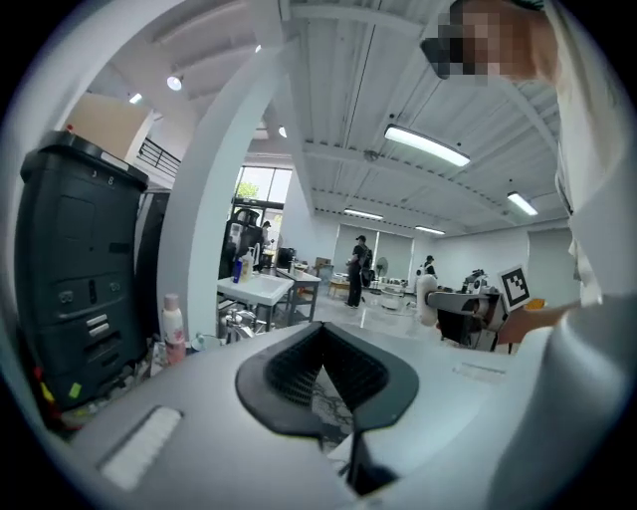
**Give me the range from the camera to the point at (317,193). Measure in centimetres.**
~401.4 centimetres

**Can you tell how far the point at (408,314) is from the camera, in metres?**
~3.247 metres

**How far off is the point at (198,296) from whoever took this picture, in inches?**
~22.1 inches

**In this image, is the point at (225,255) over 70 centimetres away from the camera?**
yes

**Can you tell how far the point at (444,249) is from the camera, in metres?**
~4.031 metres

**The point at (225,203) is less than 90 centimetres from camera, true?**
yes

